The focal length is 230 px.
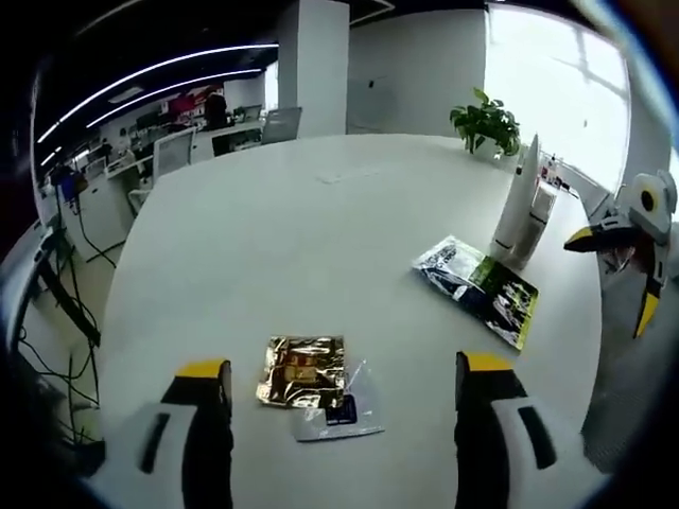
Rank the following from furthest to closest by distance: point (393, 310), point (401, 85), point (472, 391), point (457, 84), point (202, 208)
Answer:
point (401, 85) > point (457, 84) > point (202, 208) > point (393, 310) > point (472, 391)

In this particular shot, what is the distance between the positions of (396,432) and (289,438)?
7.4 cm

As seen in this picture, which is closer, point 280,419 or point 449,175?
point 280,419

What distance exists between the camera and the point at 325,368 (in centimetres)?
15.3

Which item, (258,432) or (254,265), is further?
(254,265)

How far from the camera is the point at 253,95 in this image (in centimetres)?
379.1

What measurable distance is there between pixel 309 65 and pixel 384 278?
2.89 meters

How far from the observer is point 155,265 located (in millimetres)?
238

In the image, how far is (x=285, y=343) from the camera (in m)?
0.17

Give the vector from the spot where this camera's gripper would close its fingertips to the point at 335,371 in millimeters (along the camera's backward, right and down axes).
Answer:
(-27, -4, 38)

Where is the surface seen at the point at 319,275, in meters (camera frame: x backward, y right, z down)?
(-0.239, -0.026, 0.022)

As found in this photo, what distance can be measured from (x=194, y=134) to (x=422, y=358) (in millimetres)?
1887

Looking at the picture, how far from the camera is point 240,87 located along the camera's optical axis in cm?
349.8

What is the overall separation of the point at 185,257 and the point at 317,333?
0.22 m

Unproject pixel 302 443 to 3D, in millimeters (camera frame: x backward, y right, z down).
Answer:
(-109, -28, 128)

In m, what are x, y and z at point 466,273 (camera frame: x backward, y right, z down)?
(-0.238, 0.145, 0.022)

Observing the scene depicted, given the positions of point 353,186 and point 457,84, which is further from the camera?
point 457,84

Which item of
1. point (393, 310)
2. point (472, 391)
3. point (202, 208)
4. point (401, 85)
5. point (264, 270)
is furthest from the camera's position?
point (401, 85)

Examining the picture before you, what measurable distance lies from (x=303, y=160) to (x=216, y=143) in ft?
6.62

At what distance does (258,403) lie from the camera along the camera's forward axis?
0.423ft

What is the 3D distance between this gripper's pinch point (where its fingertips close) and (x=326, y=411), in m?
0.06

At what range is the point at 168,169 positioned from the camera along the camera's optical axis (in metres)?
1.07

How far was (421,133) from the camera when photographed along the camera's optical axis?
240.7 centimetres

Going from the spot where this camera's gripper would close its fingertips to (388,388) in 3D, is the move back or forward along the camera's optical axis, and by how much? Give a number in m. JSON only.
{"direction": "forward", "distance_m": 0.019}

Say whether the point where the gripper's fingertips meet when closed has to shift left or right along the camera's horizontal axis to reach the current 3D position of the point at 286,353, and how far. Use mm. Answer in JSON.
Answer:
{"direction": "left", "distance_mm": 43}

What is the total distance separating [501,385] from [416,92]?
121.20 inches

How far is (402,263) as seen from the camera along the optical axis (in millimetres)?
256
